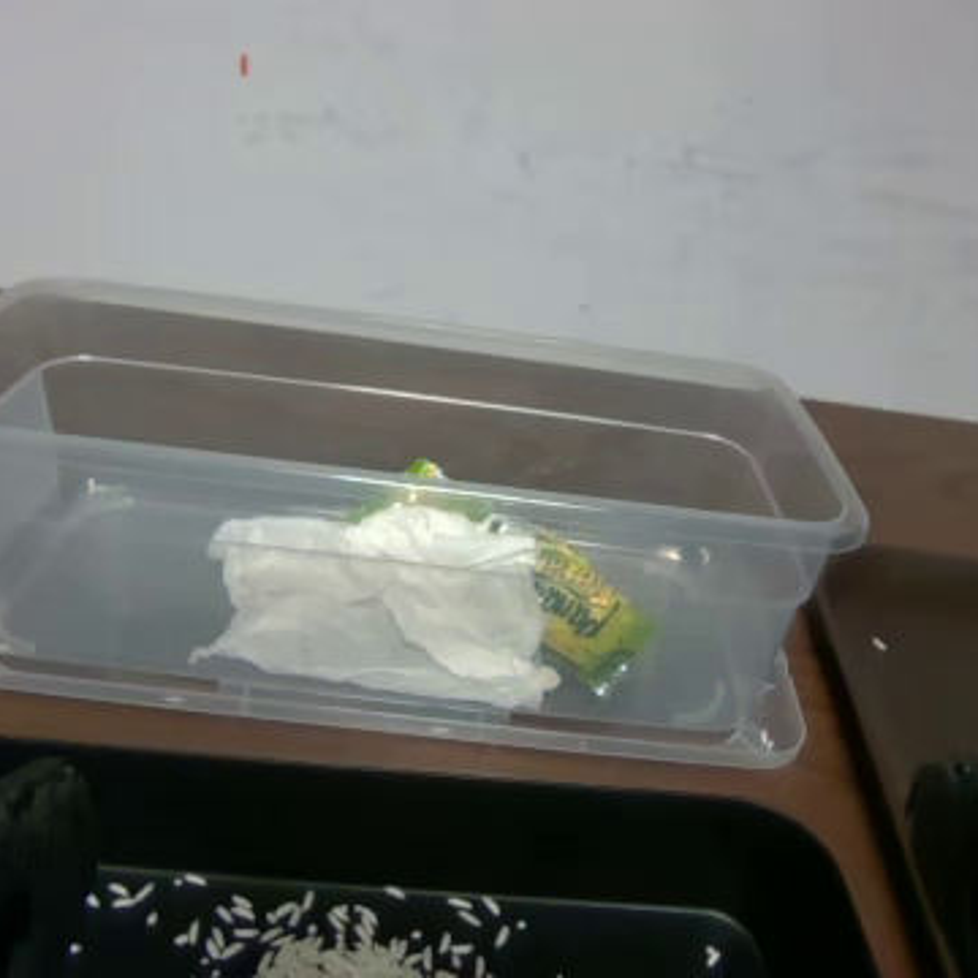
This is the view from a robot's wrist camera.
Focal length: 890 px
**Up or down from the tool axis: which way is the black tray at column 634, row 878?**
down

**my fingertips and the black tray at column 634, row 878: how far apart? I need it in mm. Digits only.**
192

